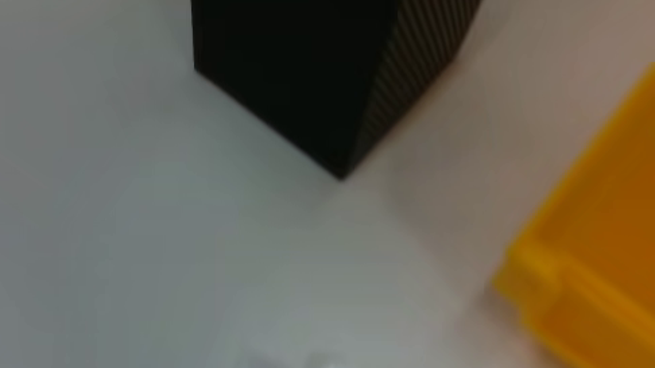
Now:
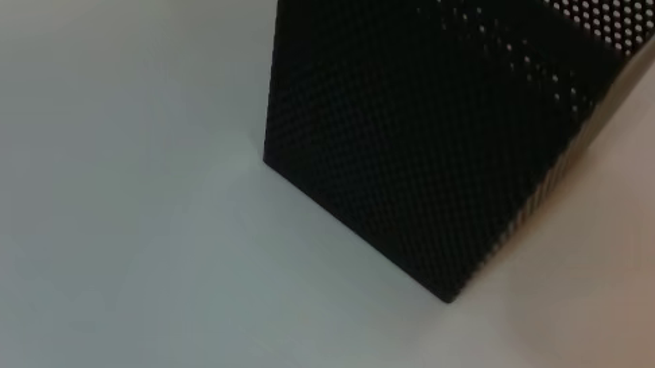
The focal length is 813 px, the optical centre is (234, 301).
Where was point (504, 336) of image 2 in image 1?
[386, 205]
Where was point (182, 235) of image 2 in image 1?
[127, 130]
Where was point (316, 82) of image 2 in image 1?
out of view
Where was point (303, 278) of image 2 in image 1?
[226, 163]
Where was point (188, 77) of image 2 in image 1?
[131, 0]
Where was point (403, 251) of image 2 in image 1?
[305, 138]
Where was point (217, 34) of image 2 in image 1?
out of view
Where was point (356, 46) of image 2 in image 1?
out of view
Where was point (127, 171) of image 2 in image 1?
[81, 80]
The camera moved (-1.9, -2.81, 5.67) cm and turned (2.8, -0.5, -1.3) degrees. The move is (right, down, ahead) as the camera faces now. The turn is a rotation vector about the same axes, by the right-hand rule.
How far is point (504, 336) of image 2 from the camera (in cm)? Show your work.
Match in image 1: (386, 205)
Lens distortion: small
With the camera's turn undone = (386, 205) rotated by (-2.8, 0.5, 1.3) degrees = (394, 248)
Disparity in x = 394 - 504 = -110 px
Pixels from centre = 394 - 234 = 160 px
Depth = (focal length * move right - pixels from centre * move ahead) / disparity = (813 * (-1.9) - 160 * 5.67) / (-110) = (-1544.7 - 907.2) / (-110) = -2451.9 / (-110) = 22.3 cm
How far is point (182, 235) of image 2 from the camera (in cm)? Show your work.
Match in image 1: (127, 130)
Lens distortion: small
With the camera's turn undone = (127, 130) rotated by (-2.8, 0.5, 1.3) degrees = (139, 169)
Disparity in y = 169 - 235 = -66 px
Pixels from centre = 169 - 301 = -132 px
Depth = (focal length * move down - pixels from centre * move ahead) / disparity = (813 * (-2.81) - (-132) * 5.67) / (-66) = (-2284.53 - (-748.44)) / (-66) = -1536.09 / (-66) = 23.3 cm
